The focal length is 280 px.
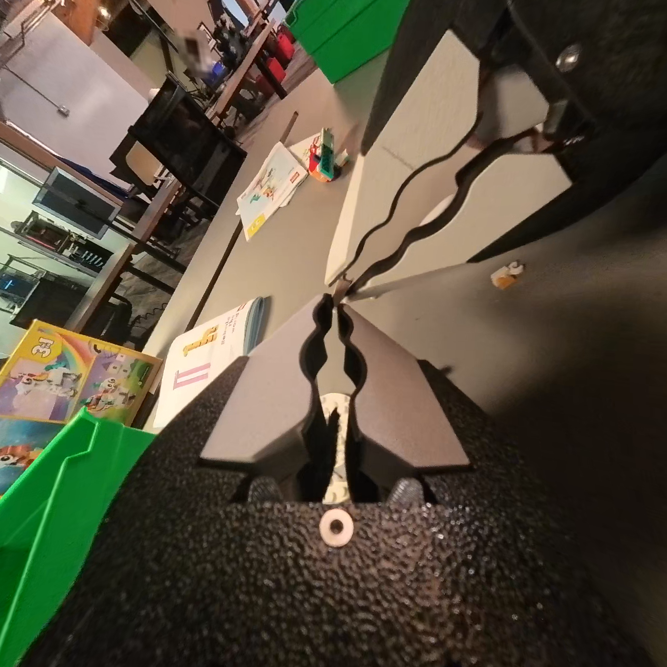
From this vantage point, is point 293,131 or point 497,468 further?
point 293,131

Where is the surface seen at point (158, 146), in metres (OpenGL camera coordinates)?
(-1.008, 1.081, -1.617)

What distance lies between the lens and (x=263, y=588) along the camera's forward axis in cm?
4.3

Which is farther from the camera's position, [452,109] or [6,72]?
[6,72]

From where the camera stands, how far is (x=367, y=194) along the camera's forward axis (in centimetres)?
11.4

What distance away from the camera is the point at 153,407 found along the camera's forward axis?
1.218 feet

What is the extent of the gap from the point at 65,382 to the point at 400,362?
16.74 inches

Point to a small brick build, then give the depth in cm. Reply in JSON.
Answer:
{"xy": [324, 158], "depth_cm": 30.8}

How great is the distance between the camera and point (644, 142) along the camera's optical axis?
0.087m

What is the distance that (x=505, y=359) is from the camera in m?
0.134

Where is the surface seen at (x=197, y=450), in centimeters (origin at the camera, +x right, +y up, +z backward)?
(-3.2, -2.8, -6.6)

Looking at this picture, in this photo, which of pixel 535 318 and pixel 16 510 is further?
pixel 16 510

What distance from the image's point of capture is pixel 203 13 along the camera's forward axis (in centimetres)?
463.4

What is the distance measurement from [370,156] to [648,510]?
15.3 cm

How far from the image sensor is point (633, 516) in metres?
0.091

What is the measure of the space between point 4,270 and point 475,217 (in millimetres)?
6624

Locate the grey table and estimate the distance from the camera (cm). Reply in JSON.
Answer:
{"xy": [288, 260], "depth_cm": 30.9}

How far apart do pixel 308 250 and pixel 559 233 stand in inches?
8.22

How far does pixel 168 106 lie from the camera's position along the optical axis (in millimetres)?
1603

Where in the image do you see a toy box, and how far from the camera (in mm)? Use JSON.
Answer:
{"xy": [72, 375], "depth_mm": 342}
